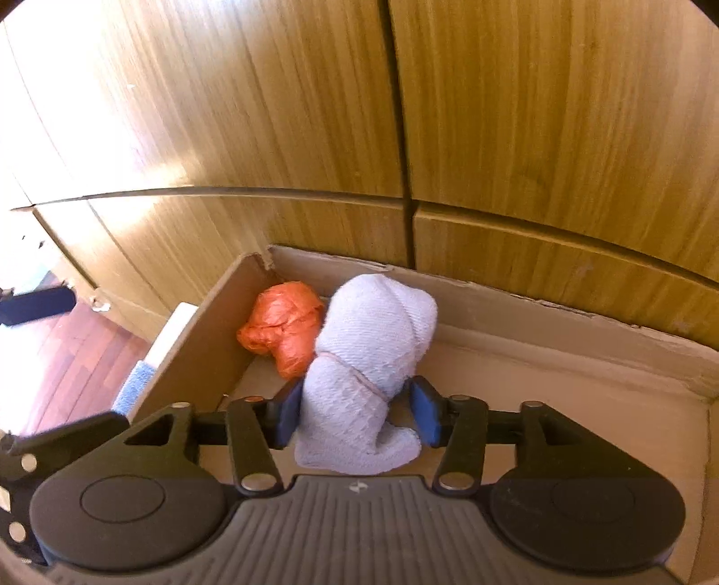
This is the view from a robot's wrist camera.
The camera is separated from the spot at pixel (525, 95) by 0.07 metres.
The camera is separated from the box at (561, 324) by 0.13 metres.
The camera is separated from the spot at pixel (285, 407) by 0.10 metres.
